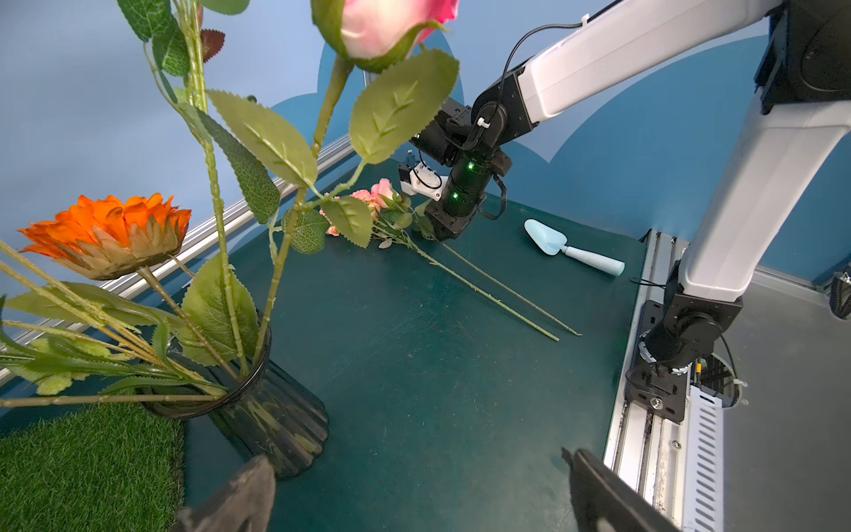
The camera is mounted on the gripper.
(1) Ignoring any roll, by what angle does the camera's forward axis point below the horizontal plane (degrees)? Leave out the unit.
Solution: 47
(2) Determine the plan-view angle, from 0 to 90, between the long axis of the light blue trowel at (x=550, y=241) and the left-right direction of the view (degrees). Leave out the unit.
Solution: 30
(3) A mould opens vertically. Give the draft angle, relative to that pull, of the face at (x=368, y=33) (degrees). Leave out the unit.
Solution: 17
